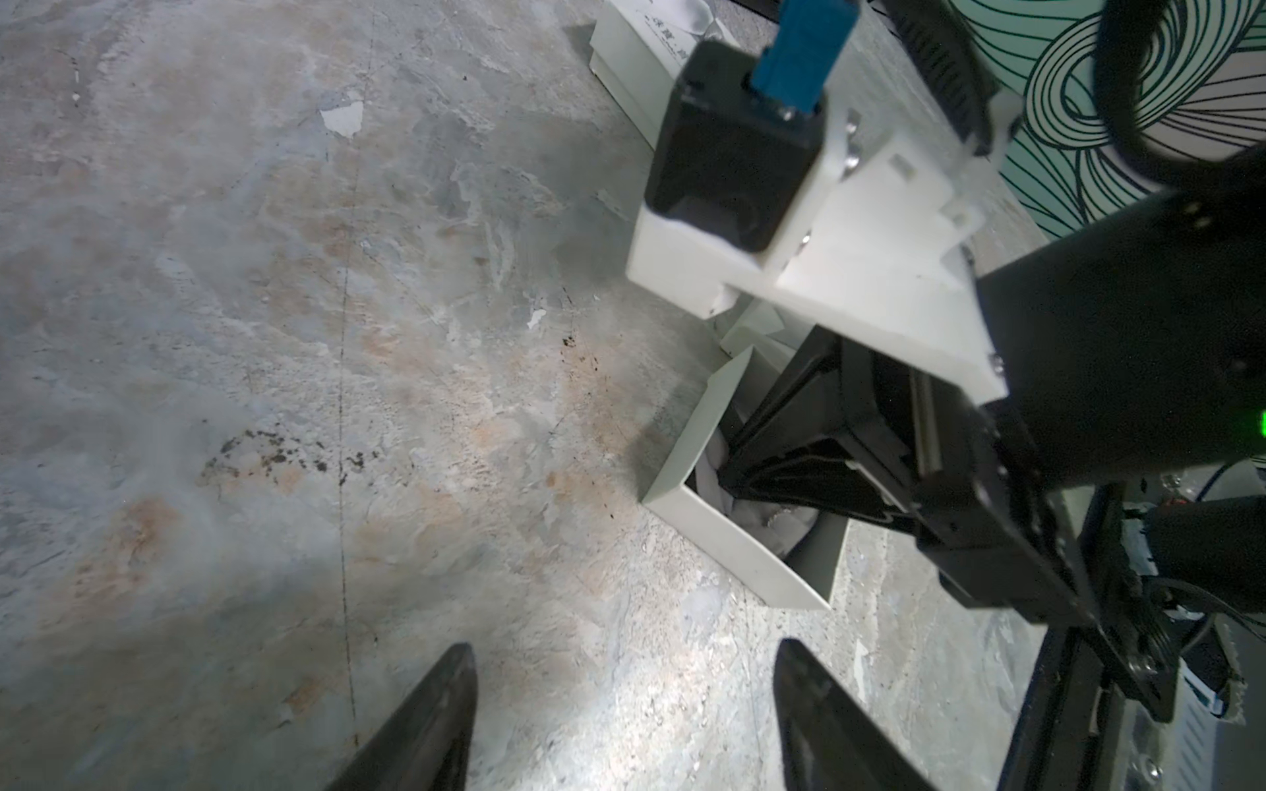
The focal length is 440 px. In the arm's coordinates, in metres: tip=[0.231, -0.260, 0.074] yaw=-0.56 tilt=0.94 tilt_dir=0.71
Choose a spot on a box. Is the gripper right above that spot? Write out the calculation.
Box: at (793, 583)
Where the gripper would land: (552, 638)
Error right in the picture ~ 0.086 m
Error up in the picture ~ 0.016 m
Picture right, in the arm's axes = (cos(yaw), sin(yaw)) = (cos(-0.56), sin(-0.56)) = (0.847, -0.531)
Picture up, in the arm's axes = (-sin(yaw), cos(yaw)) = (0.531, 0.847)
Move = error right * picture right + error up * picture up = 0.086 * (0.847, -0.531) + 0.016 * (0.531, 0.847) = (0.081, -0.032) m
Goal = tip + move = (0.231, -0.260) + (0.081, -0.032) = (0.312, -0.292) m
Distance to move = sqrt(0.081**2 + (-0.032)**2) = 0.087 m
Lined up (within 0.02 m)? 0.087 >= 0.02, so no
